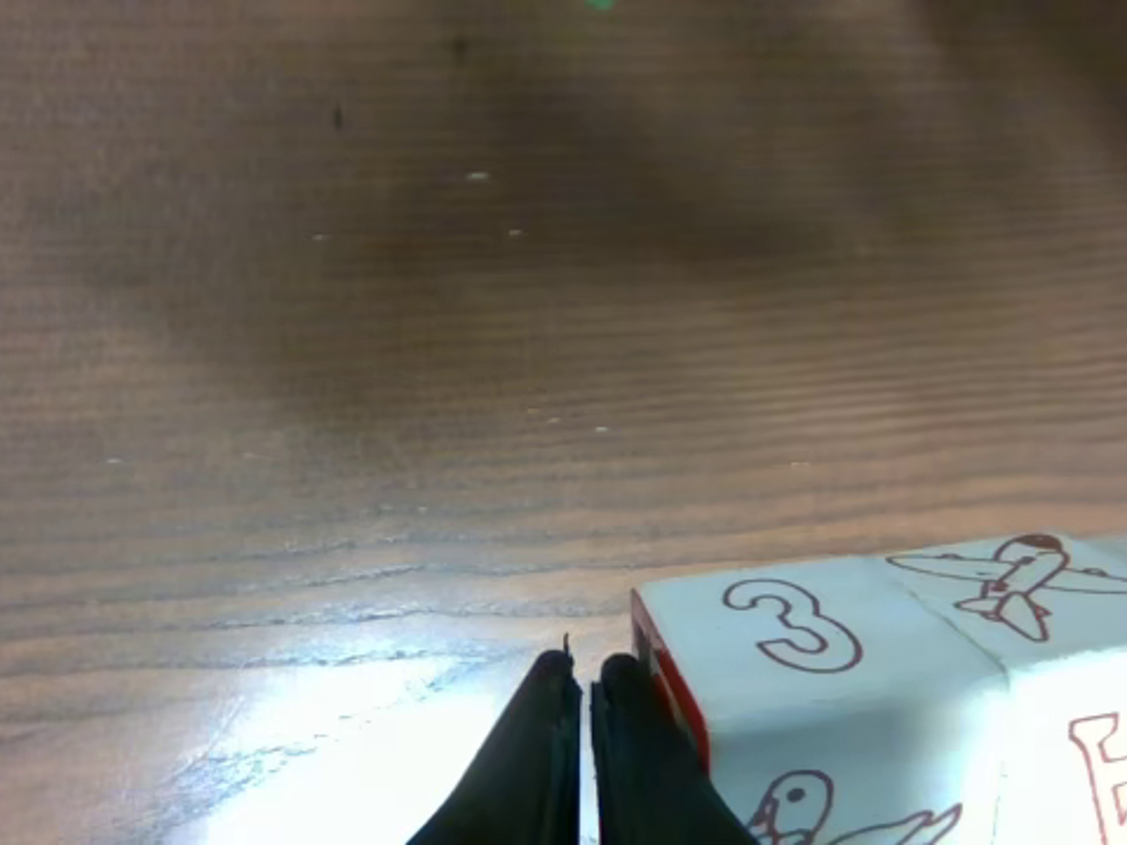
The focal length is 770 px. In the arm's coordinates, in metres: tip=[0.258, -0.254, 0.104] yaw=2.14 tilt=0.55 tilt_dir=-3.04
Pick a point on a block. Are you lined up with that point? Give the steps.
Block: at (837, 700)
Spot straight below the gripper: (476, 563)
Gap right in the image ≈ 0.019 m
Gap up in the image ≈ 0.006 m (measured parallel to the ground, though from here the point appears below the landing spot)
Image right, in the arm's axes = (cos(yaw), sin(yaw)) = (cos(2.14), sin(2.14)) = (-0.539, 0.842)
Image up, in the arm's axes = (-sin(yaw), cos(yaw)) = (-0.842, -0.539)
Move = gap right * image right + gap up * image up = 0.019 * (-0.539, 0.842) + 0.006 * (-0.842, -0.539) = (-0.015, 0.013) m
New position = tip + move = (0.258, -0.254) + (-0.015, 0.013) = (0.243, -0.241) m
Distance to move = sqrt((-0.015)^2 + 0.013^2) = 0.01985 m
Lined up (within 0.02 m)? 0.01985 < 0.02, so yes
